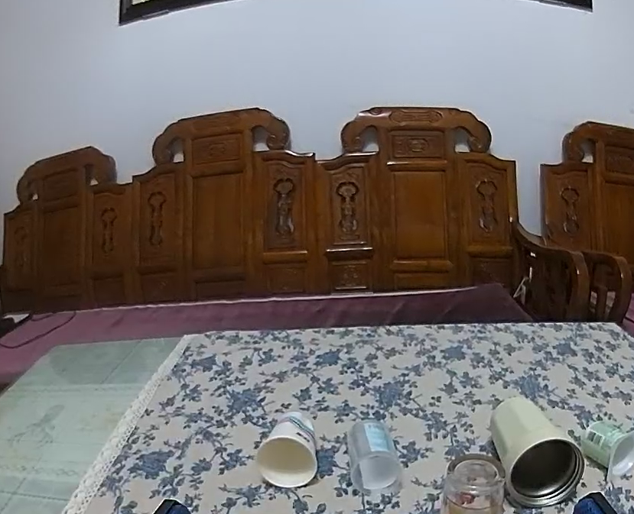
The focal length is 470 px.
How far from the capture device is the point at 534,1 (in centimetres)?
147.7

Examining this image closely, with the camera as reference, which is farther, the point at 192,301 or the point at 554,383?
the point at 192,301

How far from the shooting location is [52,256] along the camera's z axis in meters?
1.754

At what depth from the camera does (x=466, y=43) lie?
60.83 inches

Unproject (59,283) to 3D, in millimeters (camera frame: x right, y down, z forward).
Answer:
(-1070, 51, 1748)

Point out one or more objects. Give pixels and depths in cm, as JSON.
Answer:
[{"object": "wooden sofa", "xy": [263, 232], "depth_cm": 165.3}]

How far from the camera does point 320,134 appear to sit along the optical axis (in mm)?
1660

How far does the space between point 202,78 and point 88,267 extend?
2.750 ft

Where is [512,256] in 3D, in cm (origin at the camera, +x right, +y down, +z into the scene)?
(66.8, -2.2, 152.9)

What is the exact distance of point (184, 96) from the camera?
1.681 metres

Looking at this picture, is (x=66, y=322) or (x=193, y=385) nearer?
(x=193, y=385)

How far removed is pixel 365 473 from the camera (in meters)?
0.482

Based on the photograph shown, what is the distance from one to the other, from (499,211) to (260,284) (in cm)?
87.0

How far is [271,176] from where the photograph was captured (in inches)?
65.11

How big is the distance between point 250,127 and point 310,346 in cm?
101.7

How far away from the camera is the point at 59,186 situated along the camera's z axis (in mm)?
1747

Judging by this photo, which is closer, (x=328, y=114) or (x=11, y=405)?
(x=11, y=405)

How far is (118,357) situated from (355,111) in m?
1.148
